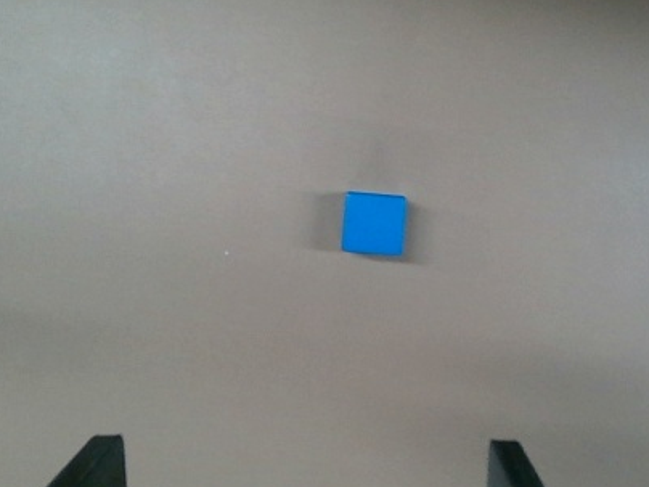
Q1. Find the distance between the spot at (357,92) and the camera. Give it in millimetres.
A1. Around 551 mm

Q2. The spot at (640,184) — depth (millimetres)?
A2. Around 543 mm

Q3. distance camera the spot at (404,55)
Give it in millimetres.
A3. Around 547 mm

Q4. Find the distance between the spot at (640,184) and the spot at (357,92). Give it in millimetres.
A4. Around 267 mm

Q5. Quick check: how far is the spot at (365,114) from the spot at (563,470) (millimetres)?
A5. Around 373 mm

